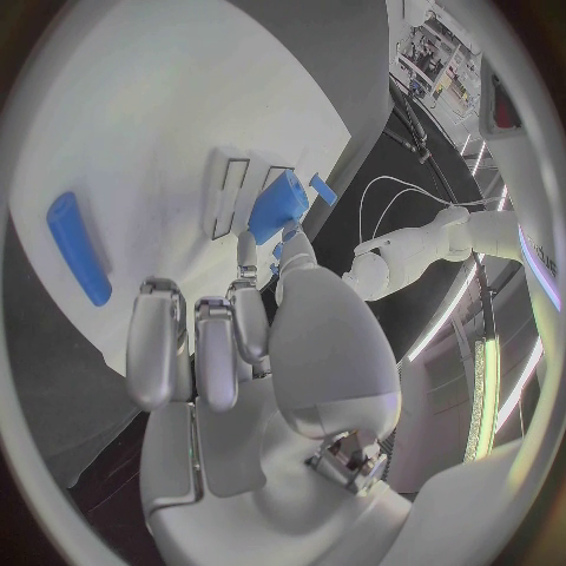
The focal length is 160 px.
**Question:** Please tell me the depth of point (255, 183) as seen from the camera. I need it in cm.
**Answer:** 11.2

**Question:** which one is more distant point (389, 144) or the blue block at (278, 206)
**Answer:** point (389, 144)

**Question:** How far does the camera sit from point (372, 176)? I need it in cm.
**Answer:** 55.7

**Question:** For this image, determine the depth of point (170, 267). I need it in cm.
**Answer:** 11.2

